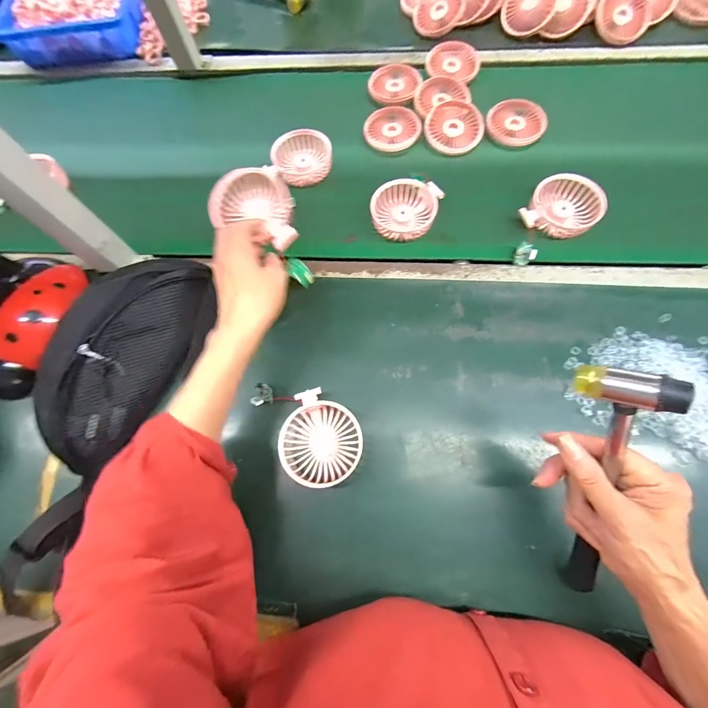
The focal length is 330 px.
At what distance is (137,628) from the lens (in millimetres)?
200

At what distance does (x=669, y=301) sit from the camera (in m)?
0.427

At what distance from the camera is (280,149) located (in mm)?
505

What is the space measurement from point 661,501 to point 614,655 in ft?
0.495

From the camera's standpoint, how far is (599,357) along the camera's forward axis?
40.3cm

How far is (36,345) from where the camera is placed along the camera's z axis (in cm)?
43.0

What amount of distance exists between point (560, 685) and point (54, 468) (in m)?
0.529

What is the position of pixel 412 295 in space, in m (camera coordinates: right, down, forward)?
(0.077, -0.077, 0.441)

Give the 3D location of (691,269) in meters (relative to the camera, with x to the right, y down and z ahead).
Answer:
(0.441, -0.110, 0.437)

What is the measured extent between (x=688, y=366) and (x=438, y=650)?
412mm

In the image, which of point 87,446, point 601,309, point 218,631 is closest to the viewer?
point 218,631

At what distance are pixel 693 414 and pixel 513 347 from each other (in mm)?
197

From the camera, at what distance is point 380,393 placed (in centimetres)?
40.7

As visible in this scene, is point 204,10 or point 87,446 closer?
point 87,446

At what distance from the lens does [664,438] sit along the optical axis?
1.228 feet

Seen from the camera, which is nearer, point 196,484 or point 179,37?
point 196,484

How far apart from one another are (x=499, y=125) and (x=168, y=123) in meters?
0.579

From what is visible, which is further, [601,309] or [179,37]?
[179,37]

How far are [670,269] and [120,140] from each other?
900 millimetres

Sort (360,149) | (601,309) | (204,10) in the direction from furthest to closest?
1. (204,10)
2. (360,149)
3. (601,309)

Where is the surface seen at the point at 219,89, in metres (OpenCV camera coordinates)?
(-0.245, -0.483, 0.611)

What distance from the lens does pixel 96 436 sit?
378 millimetres

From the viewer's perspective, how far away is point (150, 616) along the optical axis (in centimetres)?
20.8
